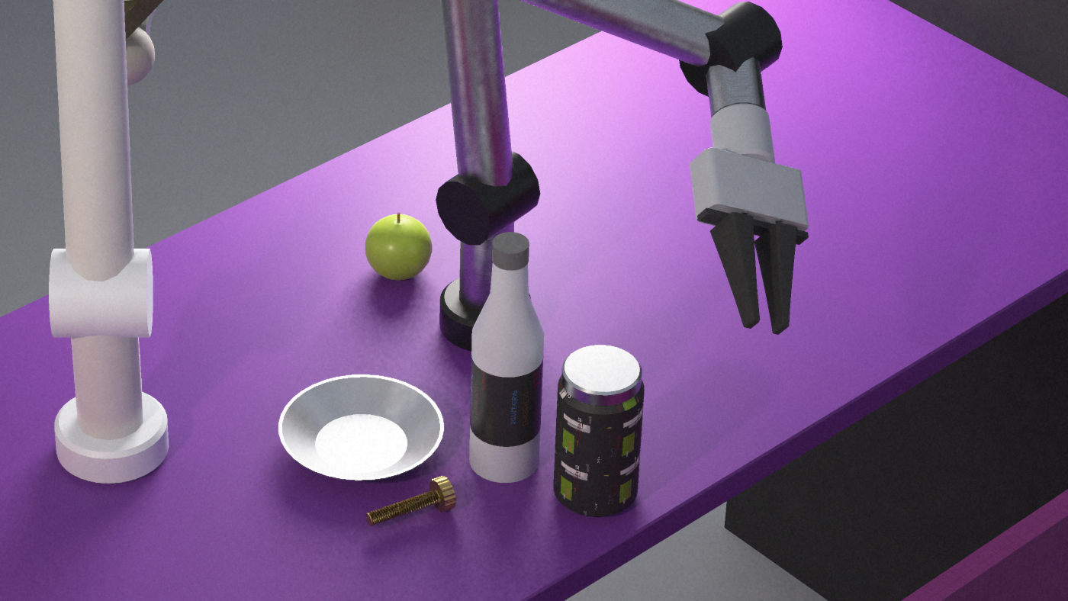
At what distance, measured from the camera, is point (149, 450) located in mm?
2567

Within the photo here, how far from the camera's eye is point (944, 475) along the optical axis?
3479mm

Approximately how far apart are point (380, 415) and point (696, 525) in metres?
1.258

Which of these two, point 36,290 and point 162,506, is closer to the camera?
point 162,506

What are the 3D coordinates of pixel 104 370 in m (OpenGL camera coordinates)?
(-0.356, -0.058, -2.519)

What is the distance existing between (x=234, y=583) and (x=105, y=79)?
1.388 feet

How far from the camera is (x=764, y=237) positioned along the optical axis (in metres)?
2.569

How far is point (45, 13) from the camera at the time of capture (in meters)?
4.766

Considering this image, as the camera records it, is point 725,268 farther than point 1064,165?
No

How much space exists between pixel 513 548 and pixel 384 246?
37.9cm

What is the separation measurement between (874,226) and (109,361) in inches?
31.06

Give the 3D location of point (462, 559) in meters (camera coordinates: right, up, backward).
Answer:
(-0.059, -0.214, -2.511)

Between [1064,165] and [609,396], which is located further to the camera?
[1064,165]

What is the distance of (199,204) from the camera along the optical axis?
14.333ft

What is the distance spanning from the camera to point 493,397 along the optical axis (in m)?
2.536

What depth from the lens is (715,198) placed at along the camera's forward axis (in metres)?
2.536

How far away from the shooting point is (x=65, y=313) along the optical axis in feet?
8.114
